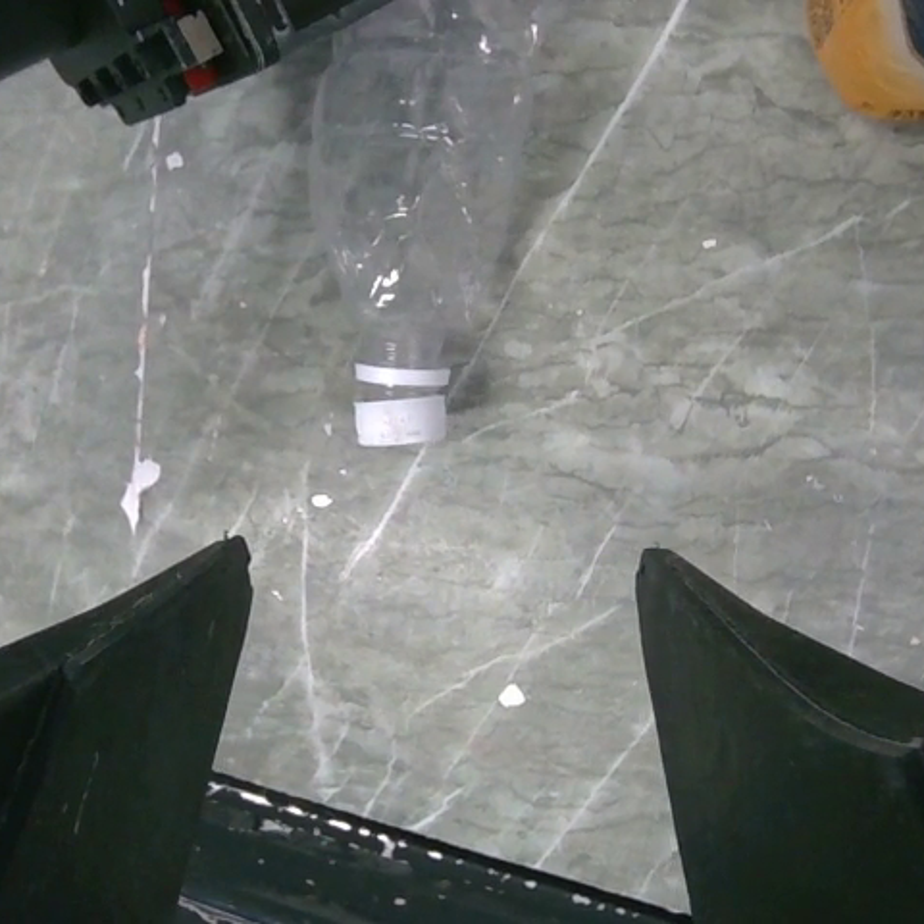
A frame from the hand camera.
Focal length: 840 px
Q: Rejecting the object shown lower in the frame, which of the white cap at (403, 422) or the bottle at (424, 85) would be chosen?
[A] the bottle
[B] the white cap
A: [A] the bottle
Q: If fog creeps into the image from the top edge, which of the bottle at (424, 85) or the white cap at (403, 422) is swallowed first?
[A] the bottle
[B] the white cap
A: [A] the bottle
